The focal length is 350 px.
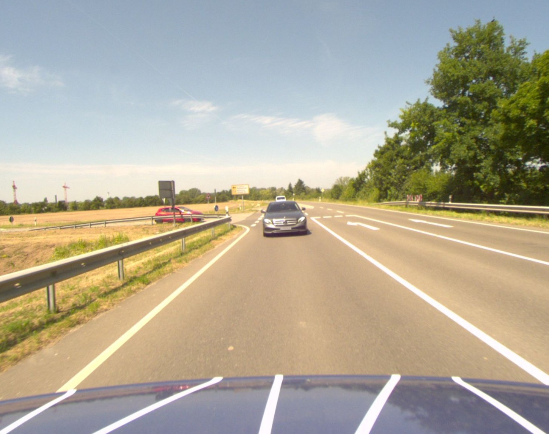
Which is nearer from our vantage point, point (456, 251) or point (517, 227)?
point (456, 251)

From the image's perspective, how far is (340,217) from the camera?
2479cm

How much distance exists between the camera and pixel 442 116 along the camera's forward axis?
22625 mm

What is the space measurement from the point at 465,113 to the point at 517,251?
15.4 m

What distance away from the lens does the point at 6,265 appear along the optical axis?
21565 millimetres

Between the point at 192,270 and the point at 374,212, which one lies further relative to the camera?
the point at 374,212

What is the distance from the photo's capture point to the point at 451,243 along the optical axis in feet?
35.8

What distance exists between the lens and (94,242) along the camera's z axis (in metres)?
22.8

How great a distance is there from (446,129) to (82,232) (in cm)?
2859

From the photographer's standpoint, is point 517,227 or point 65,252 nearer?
point 517,227

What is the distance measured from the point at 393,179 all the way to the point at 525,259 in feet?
109

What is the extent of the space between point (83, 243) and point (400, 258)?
2055 cm

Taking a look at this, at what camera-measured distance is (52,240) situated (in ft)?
81.2

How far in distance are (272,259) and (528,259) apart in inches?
248

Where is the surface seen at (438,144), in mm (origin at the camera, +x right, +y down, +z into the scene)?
(11355, -5017, 23556)

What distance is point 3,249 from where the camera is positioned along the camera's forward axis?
23696mm

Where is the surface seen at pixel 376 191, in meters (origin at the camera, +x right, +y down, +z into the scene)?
(14.84, -3.80, 49.76)

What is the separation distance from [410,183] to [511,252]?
28.9m

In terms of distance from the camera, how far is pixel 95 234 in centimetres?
2603

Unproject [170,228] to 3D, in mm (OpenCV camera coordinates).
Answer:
(-7611, 793, 25603)

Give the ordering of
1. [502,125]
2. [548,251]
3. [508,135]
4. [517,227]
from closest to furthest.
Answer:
[548,251] < [517,227] < [508,135] < [502,125]

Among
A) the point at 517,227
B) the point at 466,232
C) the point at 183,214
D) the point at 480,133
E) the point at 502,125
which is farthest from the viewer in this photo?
the point at 183,214

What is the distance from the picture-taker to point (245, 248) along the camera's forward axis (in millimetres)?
12178
